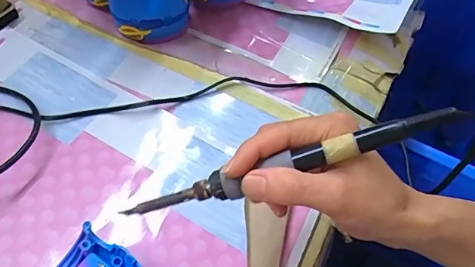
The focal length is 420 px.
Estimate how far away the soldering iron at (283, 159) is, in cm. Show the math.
Opposite edges: (120, 213), (466, 113)
Physical size across the line of sight ≈ 21.9 cm
Apparent size = √((466 − 120)² + (213 − 113)²) = 360 px
Depth = focal length × physical size ÷ apparent size = 420 × 21.9 ÷ 360 = 25.6 cm
